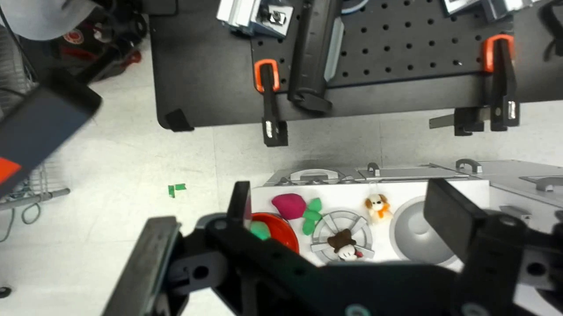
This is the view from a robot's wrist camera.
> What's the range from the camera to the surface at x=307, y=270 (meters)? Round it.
Around 0.08 m
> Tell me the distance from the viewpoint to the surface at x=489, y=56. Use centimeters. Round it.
Around 37 cm
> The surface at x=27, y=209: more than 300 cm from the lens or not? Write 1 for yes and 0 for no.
0
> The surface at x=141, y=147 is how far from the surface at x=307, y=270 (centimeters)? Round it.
Around 136 cm
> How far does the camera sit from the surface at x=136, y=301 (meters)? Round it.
Around 0.08 m
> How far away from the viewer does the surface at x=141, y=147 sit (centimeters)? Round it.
Around 131 cm
